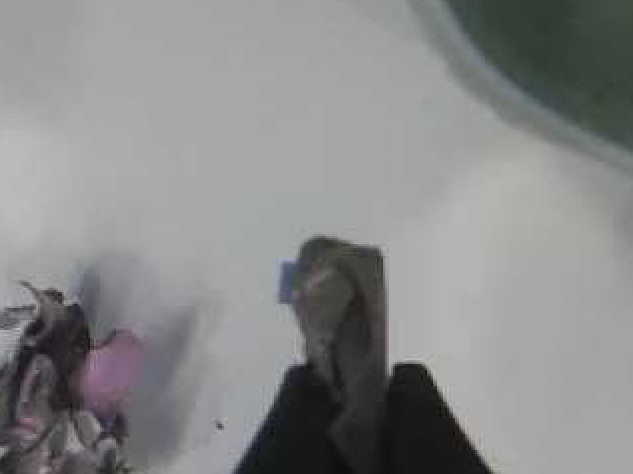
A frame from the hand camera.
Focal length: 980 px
How far is the spot at pixel <245, 439> from where the picture was taken? -> 21.1 centimetres
How far is the spot at pixel <579, 443> from where the picture was taken? -> 20.9 centimetres
How far is the spot at pixel <407, 139> from where the picture was taken? -> 20.3 centimetres
